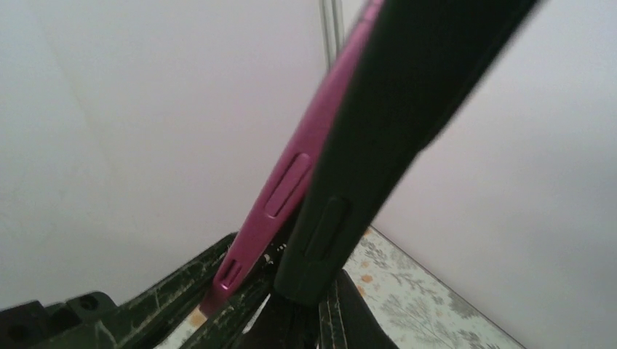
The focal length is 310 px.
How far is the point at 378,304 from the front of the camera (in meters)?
0.573

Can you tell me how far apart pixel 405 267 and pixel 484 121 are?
1.152 ft

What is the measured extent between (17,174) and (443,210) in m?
0.658

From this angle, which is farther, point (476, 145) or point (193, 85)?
point (193, 85)

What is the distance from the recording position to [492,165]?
41.1cm

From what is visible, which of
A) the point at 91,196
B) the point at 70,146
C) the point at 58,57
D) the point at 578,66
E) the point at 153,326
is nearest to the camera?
the point at 153,326

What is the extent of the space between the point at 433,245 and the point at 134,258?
565 millimetres

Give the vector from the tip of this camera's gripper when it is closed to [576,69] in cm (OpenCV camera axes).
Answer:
(25.2, -13.6, 19.9)

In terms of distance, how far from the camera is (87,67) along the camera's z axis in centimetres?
44.0

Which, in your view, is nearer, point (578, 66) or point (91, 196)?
point (578, 66)

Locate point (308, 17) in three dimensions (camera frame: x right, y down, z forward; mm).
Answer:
(-2, -293, 569)

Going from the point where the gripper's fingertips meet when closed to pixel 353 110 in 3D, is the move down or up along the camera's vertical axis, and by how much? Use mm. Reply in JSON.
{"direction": "up", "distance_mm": 43}

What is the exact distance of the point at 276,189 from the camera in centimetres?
6.2

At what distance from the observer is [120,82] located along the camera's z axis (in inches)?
18.38

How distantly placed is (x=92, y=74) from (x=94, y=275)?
0.355 meters

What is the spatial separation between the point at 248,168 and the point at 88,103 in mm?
283

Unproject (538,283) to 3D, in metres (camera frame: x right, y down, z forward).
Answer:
(0.310, 0.143, 0.418)

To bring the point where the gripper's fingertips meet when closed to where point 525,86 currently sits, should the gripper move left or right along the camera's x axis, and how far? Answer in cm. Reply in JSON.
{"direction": "right", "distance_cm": 23.4}

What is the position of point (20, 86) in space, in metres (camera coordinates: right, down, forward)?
(-0.387, -0.121, 0.414)

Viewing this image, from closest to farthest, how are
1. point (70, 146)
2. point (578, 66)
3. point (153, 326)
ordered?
1. point (153, 326)
2. point (578, 66)
3. point (70, 146)

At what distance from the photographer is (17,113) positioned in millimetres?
423

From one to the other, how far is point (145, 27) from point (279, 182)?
0.509m

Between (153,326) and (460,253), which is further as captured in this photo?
(460,253)

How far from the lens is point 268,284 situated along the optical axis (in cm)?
8.8

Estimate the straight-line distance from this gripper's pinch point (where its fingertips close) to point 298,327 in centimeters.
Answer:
2.5

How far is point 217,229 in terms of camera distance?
65.1cm

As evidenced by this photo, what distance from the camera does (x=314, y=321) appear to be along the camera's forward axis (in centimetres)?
7.2
